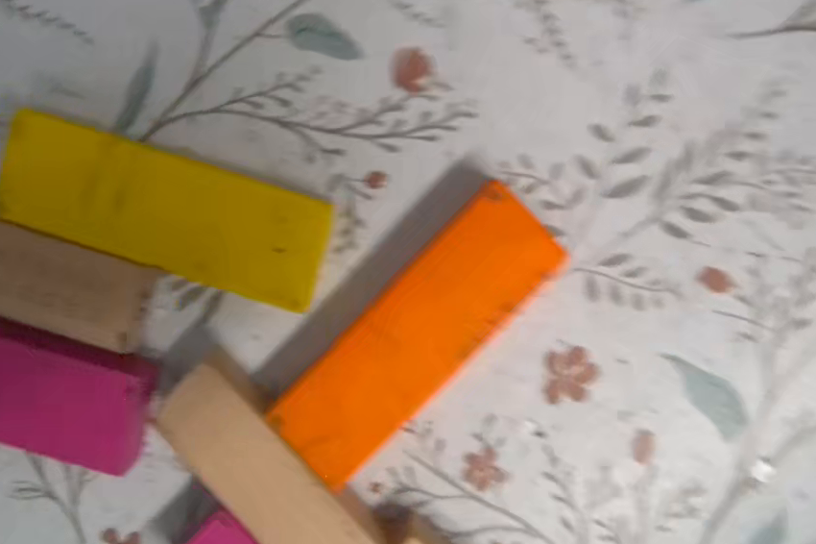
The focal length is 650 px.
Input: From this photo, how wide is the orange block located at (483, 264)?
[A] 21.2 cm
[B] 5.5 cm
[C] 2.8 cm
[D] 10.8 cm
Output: C
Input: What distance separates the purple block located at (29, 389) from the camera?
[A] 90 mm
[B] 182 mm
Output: B
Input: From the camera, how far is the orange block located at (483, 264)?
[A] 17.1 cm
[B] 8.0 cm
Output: A
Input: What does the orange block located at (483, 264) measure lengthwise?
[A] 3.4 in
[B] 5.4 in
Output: A
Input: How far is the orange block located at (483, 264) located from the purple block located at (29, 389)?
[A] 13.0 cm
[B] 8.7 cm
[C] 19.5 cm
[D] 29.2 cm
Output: A
